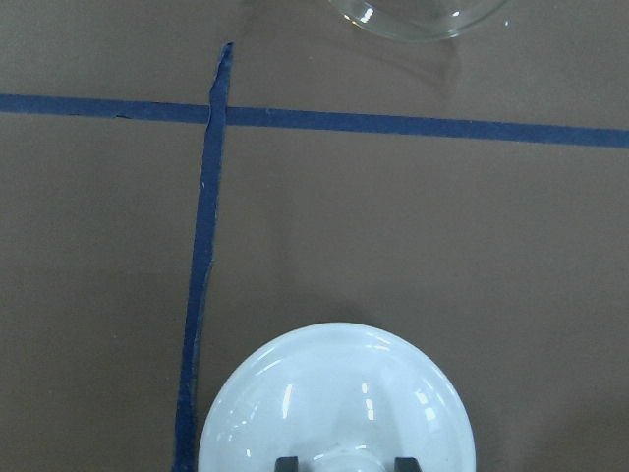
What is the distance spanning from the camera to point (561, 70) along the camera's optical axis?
0.234 metres

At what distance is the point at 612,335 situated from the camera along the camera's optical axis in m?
0.214

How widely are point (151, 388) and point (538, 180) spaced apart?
0.206 metres

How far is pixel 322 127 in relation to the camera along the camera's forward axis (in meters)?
0.227

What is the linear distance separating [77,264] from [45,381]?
5.4cm

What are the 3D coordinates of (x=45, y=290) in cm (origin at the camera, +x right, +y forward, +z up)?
(-12.6, 21.3, -2.4)

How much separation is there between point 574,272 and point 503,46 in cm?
11.9

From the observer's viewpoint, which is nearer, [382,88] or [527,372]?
[527,372]

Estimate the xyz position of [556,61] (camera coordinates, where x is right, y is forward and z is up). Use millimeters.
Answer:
(124, 234, 91)

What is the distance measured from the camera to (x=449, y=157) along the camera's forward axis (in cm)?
22.3

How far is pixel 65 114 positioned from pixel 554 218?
24.5 cm

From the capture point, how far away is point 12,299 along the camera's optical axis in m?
0.213

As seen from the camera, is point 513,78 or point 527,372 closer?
point 527,372

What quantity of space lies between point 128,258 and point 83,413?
0.072 m

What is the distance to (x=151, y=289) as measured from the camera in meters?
0.212

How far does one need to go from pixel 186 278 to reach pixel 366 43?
5.84 inches

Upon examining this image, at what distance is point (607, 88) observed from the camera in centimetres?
23.2

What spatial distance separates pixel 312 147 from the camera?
0.222 m

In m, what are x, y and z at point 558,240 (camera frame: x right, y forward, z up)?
(0.116, 0.217, -0.001)

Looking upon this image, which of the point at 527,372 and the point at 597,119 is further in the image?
the point at 597,119

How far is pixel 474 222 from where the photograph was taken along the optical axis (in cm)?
21.6
